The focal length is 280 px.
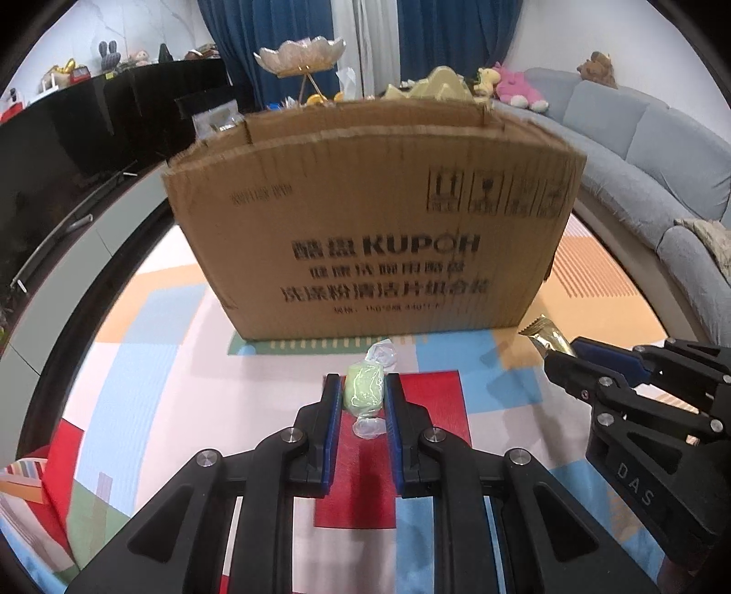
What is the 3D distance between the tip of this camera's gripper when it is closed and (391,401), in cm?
3.5

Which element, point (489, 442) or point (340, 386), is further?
point (489, 442)

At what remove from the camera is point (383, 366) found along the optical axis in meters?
0.129

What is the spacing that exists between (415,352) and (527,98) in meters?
2.314

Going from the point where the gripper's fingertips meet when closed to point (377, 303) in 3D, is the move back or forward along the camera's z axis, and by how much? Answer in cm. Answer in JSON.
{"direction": "forward", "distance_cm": 5.1}

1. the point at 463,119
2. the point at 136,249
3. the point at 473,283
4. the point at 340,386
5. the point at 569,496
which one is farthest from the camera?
the point at 136,249

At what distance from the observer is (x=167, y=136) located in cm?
109.7

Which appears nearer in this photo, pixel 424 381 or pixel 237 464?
pixel 237 464

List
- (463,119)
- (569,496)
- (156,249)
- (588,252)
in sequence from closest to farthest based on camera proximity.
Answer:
(569,496)
(463,119)
(588,252)
(156,249)

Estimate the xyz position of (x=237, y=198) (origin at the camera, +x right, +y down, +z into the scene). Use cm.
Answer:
(-6.1, -5.5, 12.1)

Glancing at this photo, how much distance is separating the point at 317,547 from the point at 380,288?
0.531ft

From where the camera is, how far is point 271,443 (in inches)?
2.84

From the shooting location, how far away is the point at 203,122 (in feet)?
1.217

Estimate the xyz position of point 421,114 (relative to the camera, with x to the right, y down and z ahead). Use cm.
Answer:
(5.3, -17.6, 20.3)

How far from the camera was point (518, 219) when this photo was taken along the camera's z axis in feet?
0.424

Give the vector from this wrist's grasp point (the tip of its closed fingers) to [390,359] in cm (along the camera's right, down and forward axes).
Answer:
(1.4, -1.1, 0.2)

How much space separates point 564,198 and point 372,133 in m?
0.108

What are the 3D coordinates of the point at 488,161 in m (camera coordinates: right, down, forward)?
(0.057, -0.068, 0.106)

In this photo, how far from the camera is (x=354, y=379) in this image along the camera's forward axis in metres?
0.119

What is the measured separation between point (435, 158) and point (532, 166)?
0.165 feet

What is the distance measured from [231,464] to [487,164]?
0.502 ft

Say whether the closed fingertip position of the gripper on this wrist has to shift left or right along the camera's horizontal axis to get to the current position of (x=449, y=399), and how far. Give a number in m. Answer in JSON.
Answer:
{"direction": "right", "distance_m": 0.058}

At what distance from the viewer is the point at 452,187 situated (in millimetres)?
118

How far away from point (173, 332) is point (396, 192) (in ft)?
0.805

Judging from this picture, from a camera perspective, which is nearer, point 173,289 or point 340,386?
point 340,386

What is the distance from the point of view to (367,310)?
0.188 m

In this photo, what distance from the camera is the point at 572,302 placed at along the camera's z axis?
0.222 m
